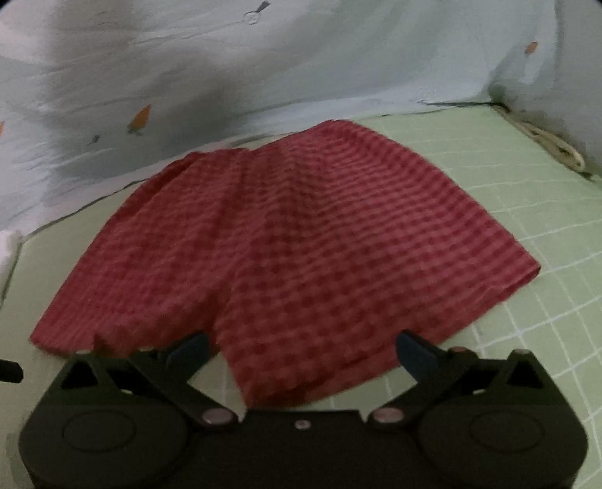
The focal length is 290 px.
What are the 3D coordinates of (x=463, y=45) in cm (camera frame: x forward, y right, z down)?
(41.6, 33.0, -40.4)

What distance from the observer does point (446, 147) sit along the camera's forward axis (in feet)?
1.294

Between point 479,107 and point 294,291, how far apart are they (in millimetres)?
590

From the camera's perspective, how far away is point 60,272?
1.156ft

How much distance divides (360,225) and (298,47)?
35.0 centimetres

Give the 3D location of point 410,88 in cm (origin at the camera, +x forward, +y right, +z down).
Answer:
(49.0, 21.8, -31.0)

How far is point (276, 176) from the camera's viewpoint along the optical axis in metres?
0.342

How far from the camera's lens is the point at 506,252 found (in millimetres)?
222

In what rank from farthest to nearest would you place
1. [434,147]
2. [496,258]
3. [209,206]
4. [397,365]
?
[434,147] > [209,206] > [496,258] > [397,365]

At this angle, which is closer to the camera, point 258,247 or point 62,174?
point 258,247

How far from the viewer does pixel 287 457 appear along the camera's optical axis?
4.2cm

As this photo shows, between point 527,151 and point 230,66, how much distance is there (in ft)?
1.737

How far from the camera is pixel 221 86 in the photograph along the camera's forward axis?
444 mm

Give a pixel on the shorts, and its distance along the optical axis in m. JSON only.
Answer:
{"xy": [299, 232], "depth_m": 0.283}

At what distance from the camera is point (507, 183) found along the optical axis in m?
0.317

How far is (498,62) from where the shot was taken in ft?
1.394

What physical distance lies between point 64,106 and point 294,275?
577 millimetres

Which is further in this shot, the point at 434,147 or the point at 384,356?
the point at 434,147
